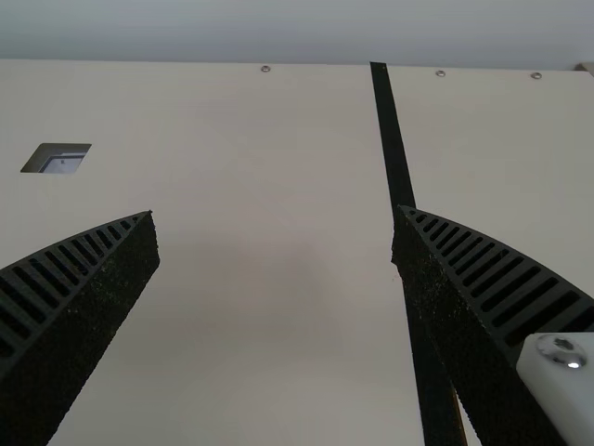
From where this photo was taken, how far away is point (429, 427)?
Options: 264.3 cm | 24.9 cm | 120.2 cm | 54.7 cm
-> 24.9 cm
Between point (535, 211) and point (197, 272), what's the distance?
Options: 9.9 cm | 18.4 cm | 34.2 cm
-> 34.2 cm
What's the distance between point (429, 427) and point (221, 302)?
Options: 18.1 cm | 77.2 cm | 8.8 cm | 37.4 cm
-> 18.1 cm
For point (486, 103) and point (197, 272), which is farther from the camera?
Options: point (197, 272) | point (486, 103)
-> point (486, 103)
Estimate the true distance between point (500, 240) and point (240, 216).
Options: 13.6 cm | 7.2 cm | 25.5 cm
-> 25.5 cm
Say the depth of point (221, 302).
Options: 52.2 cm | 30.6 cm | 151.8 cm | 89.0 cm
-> 30.6 cm
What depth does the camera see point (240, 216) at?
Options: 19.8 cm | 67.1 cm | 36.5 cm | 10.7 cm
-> 36.5 cm
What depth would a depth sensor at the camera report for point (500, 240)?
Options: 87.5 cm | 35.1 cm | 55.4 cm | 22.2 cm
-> 35.1 cm
